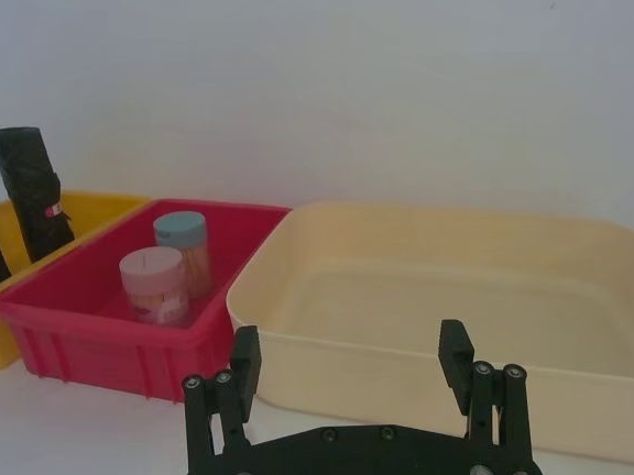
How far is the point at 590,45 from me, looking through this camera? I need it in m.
0.390 m
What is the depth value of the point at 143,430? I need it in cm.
30.6 cm
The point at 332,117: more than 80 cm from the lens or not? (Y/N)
N
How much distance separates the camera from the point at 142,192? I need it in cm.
58.6 cm
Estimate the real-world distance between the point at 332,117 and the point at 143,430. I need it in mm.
355 mm
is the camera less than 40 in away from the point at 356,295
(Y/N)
Y
